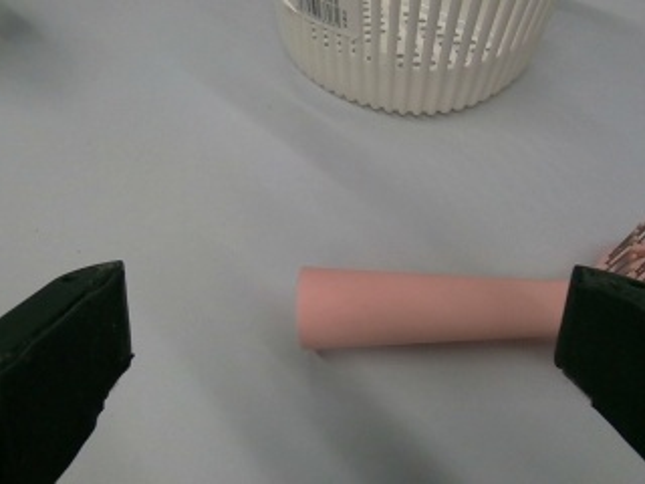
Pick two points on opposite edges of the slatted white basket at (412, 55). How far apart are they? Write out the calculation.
Actual size ≈ 12.1 cm
Opposite edges: (293, 57), (529, 57)
Size in pixels = 529 - 293 = 236 px
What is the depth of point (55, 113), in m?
0.267
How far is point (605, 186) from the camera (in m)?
0.195
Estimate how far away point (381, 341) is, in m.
0.155
